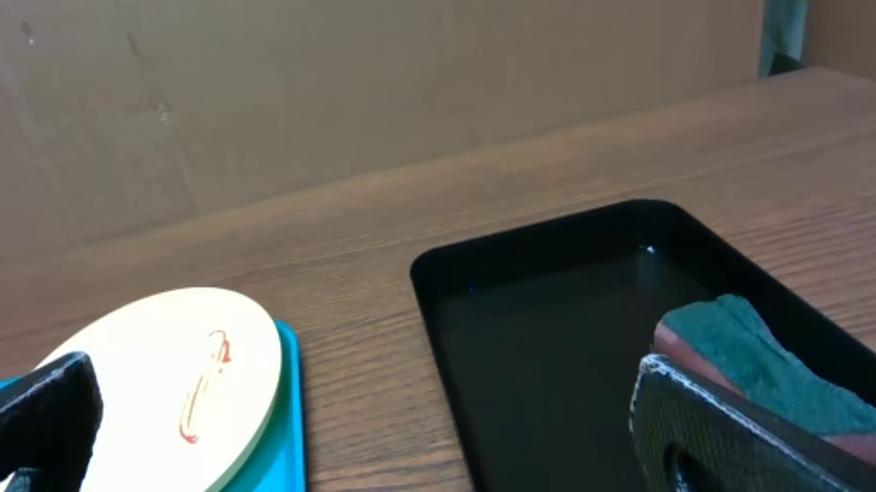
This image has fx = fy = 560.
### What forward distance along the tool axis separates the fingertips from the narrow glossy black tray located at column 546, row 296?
approx. 24.1 centimetres

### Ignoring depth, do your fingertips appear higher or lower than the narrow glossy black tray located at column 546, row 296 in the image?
lower

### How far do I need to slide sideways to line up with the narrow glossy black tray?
right by 12.3 centimetres

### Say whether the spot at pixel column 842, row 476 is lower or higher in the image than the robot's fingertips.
lower

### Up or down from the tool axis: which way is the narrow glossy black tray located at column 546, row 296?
down

